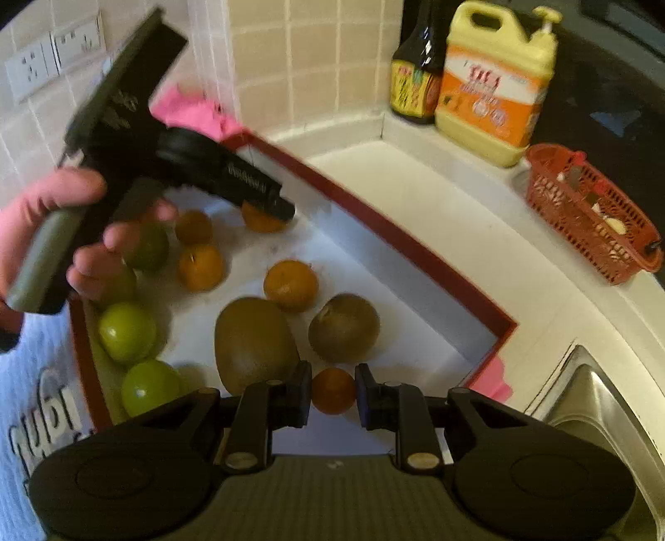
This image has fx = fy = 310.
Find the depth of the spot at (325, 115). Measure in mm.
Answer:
The depth is 409 millimetres.
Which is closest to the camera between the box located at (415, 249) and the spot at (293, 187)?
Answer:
The box located at (415, 249) is nearer the lens.
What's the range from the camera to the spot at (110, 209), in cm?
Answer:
14.1 centimetres.
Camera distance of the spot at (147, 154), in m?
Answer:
Looks like 0.137 metres.
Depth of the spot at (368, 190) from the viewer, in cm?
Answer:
It's roughly 39.0 centimetres from the lens.
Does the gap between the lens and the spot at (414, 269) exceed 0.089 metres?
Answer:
yep
